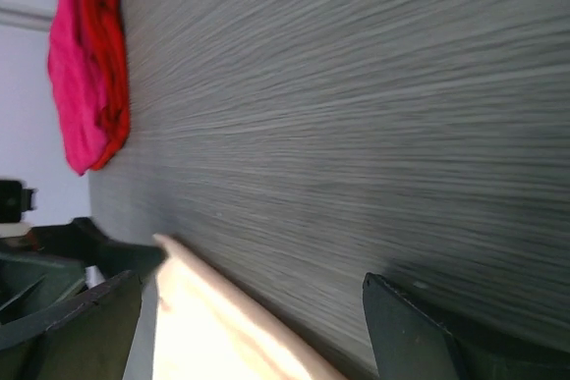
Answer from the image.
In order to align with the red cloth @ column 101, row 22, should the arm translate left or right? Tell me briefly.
Measured against the claw, the red cloth @ column 101, row 22 lies left.
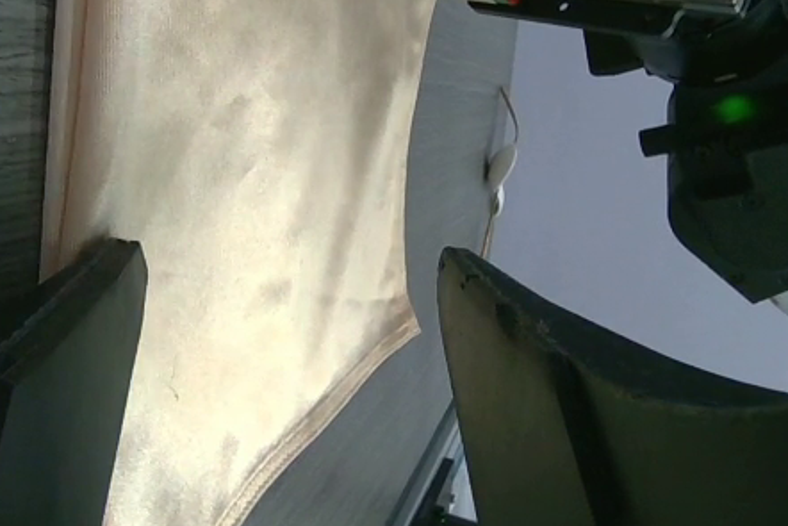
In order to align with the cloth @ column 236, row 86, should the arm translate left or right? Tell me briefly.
Measured against the claw, the cloth @ column 236, row 86 lies left.
